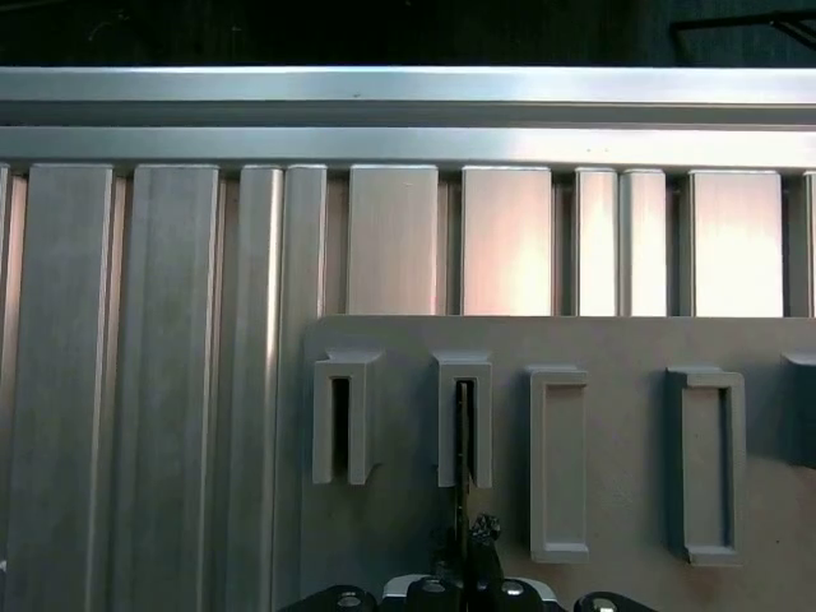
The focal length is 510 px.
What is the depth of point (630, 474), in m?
0.167
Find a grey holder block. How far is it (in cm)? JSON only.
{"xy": [706, 395], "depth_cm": 15.9}
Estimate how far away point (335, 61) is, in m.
0.951
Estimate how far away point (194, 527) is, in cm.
17.5
